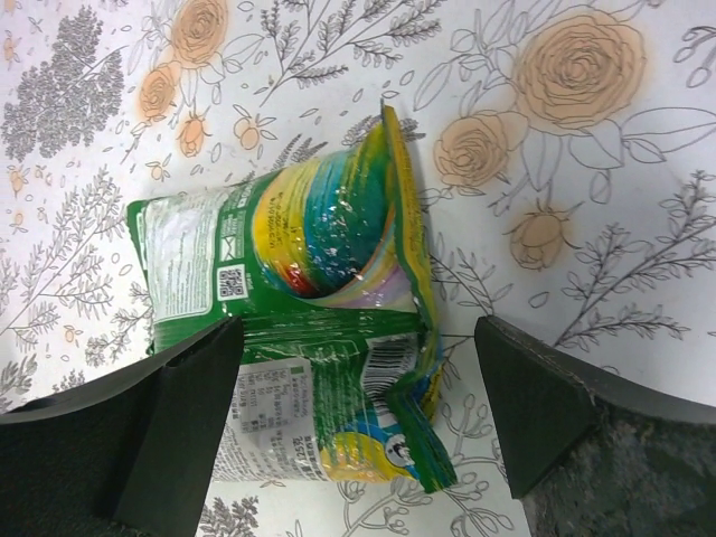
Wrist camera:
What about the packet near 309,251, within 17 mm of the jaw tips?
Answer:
no
